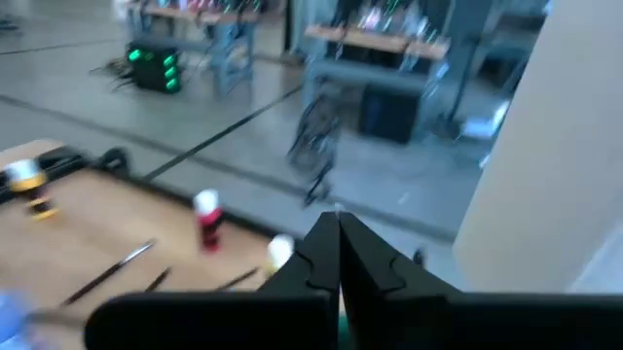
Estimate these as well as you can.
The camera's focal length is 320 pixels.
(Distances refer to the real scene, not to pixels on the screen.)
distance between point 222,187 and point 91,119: 157 cm
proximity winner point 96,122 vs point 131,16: Point 96,122
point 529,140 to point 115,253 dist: 54 cm
